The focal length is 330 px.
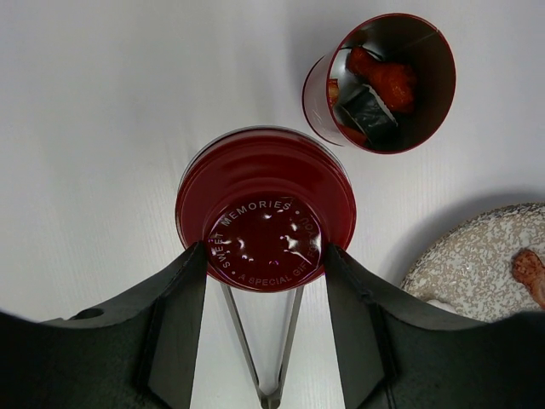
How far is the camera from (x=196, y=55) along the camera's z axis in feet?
0.931

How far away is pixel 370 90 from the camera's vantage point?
253mm

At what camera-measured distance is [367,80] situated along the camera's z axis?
0.866ft

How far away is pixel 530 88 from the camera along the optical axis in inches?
12.12

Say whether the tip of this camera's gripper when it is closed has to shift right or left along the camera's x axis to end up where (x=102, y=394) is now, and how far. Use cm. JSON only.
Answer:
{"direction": "left", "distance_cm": 2.9}

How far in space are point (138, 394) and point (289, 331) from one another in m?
0.297

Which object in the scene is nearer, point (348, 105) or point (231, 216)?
point (231, 216)

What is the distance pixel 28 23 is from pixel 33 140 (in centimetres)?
9.4

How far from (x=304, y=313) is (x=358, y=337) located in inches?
10.48

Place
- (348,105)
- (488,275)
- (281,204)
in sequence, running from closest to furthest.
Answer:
(281,204), (348,105), (488,275)

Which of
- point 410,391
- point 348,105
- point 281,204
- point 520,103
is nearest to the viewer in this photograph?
point 410,391

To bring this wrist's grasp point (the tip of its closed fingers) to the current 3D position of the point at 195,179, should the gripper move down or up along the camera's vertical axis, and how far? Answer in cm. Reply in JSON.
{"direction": "up", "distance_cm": 3.1}

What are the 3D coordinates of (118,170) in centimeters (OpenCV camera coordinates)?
(-14.2, -3.4, 30.3)

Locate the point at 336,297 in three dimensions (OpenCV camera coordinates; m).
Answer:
(0.023, 0.033, 0.123)

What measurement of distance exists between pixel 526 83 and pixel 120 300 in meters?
0.380

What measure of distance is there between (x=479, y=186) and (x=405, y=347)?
0.325 meters

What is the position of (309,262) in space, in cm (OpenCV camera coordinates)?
(1.5, 2.4, 14.2)

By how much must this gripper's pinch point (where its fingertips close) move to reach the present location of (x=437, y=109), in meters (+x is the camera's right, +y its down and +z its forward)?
(0.113, -0.086, 0.074)

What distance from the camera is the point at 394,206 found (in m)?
0.326

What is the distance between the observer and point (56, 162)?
0.976 feet

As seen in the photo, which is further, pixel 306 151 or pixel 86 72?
pixel 86 72

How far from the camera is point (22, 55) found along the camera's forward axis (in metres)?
0.275

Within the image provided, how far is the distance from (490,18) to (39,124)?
1.345 ft

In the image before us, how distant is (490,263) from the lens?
0.340m

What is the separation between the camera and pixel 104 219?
0.313 m

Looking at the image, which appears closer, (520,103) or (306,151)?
(306,151)

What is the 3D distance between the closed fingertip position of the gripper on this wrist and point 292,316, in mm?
221
